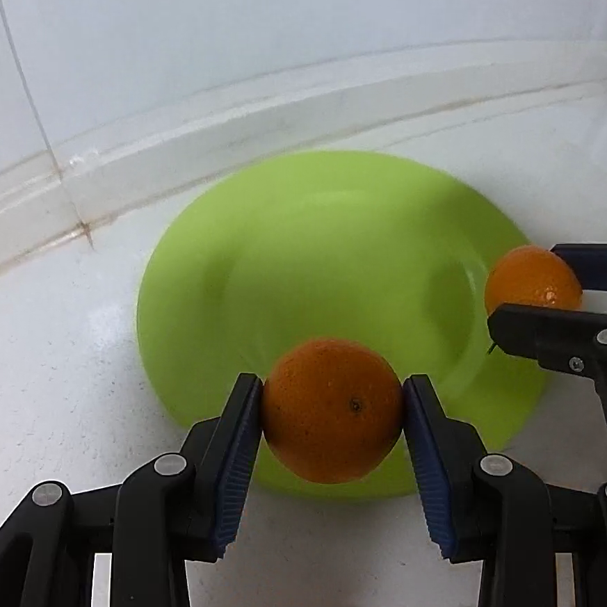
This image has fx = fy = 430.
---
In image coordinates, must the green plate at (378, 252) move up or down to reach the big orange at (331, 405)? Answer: down
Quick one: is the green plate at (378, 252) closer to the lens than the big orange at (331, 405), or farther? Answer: farther
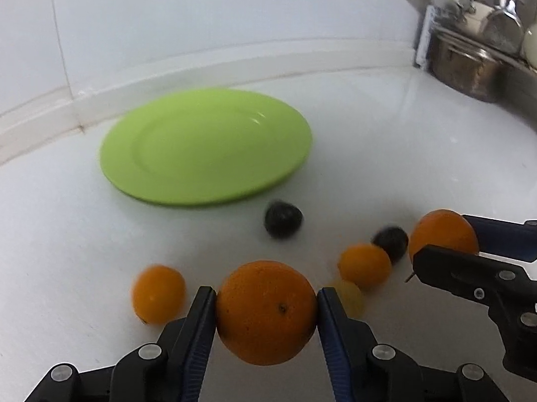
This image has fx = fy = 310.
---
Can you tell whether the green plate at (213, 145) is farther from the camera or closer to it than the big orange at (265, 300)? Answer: farther
